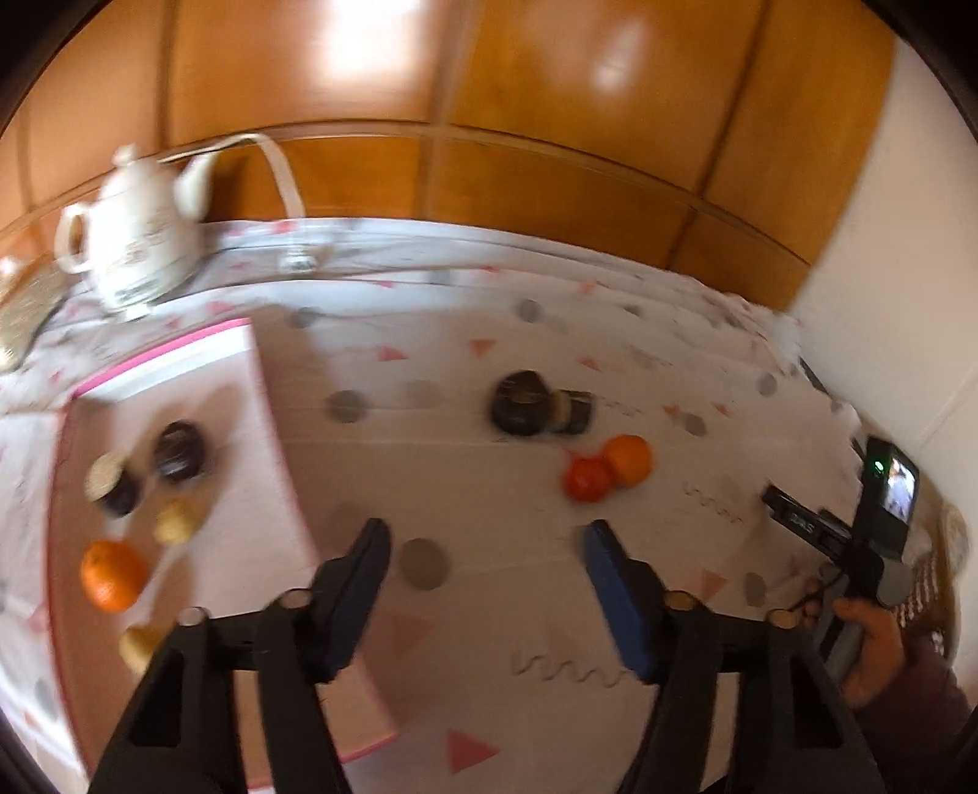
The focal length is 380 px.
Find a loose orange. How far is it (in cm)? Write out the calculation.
Location: (627, 458)
Edge pixels: (617, 435), (641, 482)
Size in the image = √((641 − 617)² + (482 − 435)²) = 53 px
True size ≈ 3.6 cm
Distance = focal length × true size / size in the image = 380 × 3.6 / 53 = 25.8 cm
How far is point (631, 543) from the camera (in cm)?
22.6
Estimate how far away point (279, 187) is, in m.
0.35
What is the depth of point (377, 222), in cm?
40.4
